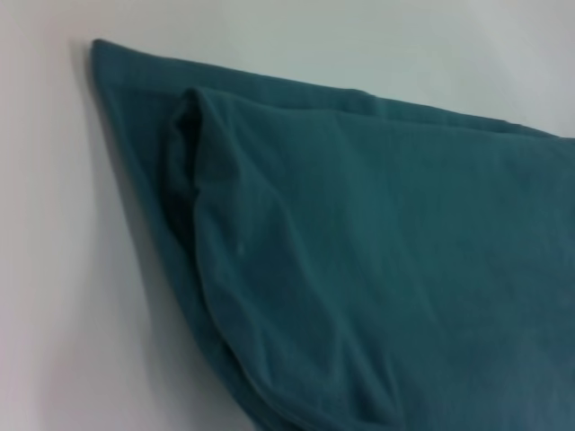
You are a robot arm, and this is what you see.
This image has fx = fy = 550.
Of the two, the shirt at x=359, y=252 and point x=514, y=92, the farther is point x=514, y=92.
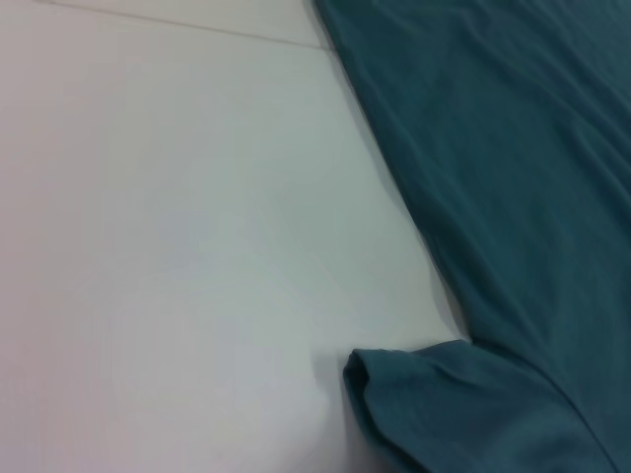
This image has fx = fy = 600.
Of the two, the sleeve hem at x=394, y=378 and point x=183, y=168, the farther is point x=183, y=168.
